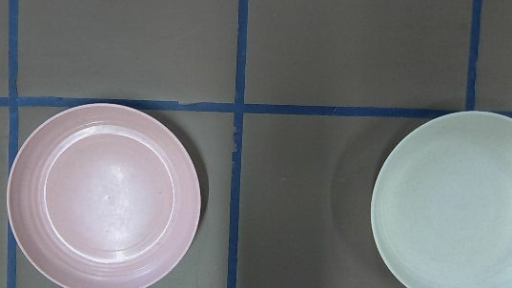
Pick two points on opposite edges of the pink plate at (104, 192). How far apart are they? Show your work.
Actual size: about 20.1 cm
Opposite edges: (8, 199), (199, 199)
Size in pixels = 199 - 8 = 191 px
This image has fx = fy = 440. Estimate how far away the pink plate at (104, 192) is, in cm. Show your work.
Distance from the camera = focal length * actual size / size in pixels = 440 * 20.1 / 191 = 46.3 cm
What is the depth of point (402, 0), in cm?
46.4
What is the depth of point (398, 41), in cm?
46.7
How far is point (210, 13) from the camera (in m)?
0.47
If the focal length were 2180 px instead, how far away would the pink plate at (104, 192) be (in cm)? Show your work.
Distance from the camera = focal length * actual size / size in pixels = 2180 * 20.1 / 191 = 229.4 cm
